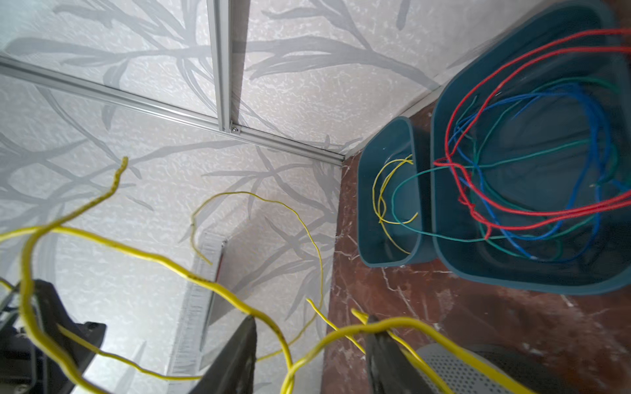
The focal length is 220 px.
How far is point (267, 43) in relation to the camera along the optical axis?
0.40 meters

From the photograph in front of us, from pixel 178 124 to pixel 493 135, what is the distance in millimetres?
737

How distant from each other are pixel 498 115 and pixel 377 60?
0.690 feet

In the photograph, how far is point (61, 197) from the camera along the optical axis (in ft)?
1.80

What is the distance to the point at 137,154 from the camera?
0.61 metres

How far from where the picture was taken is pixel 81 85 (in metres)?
0.57

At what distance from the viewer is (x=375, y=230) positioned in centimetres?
46.1

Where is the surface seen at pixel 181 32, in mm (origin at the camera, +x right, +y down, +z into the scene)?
(-227, -282, 403)

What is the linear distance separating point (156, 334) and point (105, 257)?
0.744 feet

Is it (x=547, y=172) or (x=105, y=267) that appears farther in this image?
(x=105, y=267)

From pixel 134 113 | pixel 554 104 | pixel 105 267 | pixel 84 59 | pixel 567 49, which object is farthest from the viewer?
pixel 134 113

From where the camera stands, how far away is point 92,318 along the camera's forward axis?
53.8 cm

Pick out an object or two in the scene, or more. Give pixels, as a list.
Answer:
- yellow cable (344,329)

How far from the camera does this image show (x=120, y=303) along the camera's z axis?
22.04 inches

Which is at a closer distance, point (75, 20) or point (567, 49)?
point (567, 49)

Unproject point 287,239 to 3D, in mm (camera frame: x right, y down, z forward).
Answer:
(-66, 125, 719)

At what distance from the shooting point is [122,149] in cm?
60.5

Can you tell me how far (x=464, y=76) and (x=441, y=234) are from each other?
0.20 m
